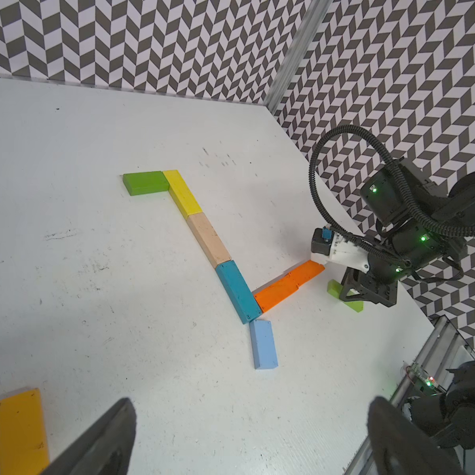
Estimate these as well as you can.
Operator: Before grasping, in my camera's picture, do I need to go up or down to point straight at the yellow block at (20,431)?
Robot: Down
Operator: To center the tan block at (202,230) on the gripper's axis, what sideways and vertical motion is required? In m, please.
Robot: Left by 0.055 m, then down by 0.072 m
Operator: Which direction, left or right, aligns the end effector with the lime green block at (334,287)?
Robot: Right
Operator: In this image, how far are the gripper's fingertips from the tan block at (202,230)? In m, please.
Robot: Approx. 0.339 m
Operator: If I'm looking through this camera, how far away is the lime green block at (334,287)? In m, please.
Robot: Approx. 0.481 m
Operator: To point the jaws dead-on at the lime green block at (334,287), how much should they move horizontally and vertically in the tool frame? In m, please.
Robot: Right by 0.174 m, then down by 0.182 m
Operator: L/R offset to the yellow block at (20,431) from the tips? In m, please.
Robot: Left by 0.181 m
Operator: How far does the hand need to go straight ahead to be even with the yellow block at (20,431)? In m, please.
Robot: Approx. 0.071 m
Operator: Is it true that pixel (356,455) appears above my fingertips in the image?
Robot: No
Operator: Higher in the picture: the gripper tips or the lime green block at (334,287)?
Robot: The lime green block at (334,287)
